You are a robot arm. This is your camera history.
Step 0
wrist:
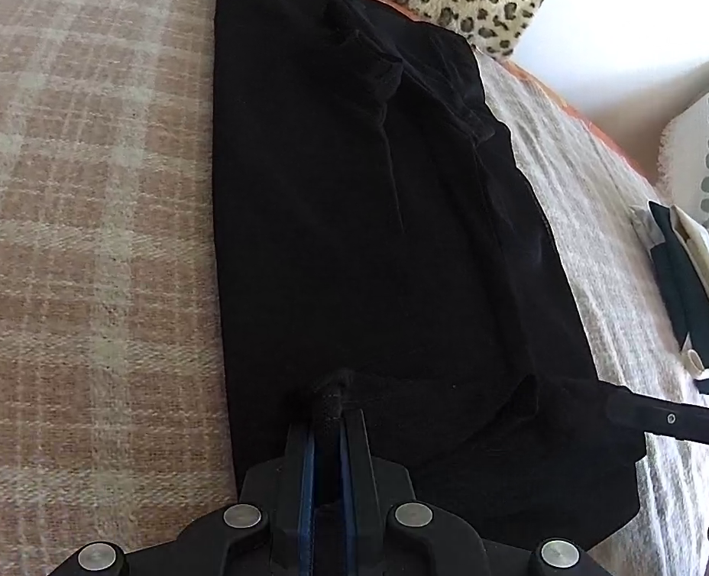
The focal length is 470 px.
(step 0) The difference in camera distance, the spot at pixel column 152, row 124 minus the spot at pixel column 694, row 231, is -10 inches.
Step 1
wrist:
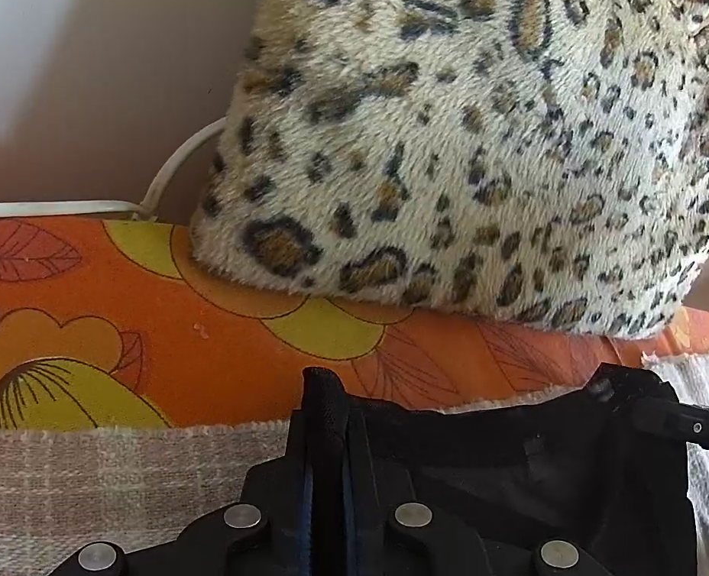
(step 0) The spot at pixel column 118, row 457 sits 4 inches from the camera.
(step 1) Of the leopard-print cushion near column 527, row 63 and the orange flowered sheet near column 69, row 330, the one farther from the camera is the leopard-print cushion.
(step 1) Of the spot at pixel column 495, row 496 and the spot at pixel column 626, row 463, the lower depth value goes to the spot at pixel column 495, row 496.
